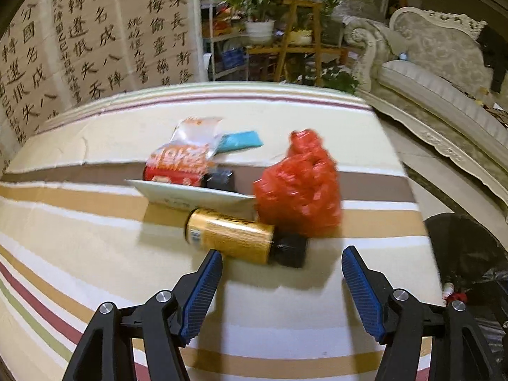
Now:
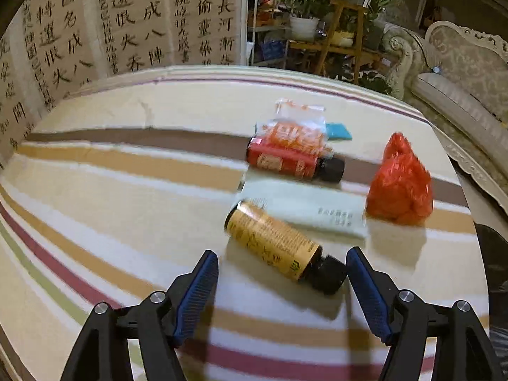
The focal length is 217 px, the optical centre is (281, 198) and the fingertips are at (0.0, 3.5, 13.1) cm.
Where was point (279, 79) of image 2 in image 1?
[205, 93]
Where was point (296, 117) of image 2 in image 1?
[188, 136]
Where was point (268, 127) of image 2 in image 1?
[157, 155]
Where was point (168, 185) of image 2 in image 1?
[97, 217]
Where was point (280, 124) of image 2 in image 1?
[167, 149]
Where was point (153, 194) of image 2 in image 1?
[90, 227]
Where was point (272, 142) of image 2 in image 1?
[161, 168]
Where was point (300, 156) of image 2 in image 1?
[187, 175]
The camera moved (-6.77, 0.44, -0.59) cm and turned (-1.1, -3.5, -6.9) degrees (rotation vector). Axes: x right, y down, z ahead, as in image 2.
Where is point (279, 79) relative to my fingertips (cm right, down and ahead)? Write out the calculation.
Same point in image 1: (205, 93)
Lens distortion: too large to triangulate
Depth by eye ≈ 26.9 cm
Right of the camera ≈ -0.2 cm
Down from the camera ≈ -16.6 cm
Offset = (right, down, depth) − fingertips = (-0.2, -16.6, 26.9) − (0.0, 3.5, 13.1) = (-0.2, -20.1, 13.8) cm
Between the fingers? no
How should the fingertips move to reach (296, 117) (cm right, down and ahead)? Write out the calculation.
Same point in image 1: (188, 136)
Lens distortion: too large to triangulate
Depth by eye ≈ 16.1 cm
Right of the camera ≈ 1.1 cm
Down from the camera ≈ -6.3 cm
Offset = (right, down, depth) − fingertips = (1.1, -6.3, 16.1) − (0.0, 3.5, 13.1) = (1.1, -9.8, 3.0) cm
Between the fingers? no
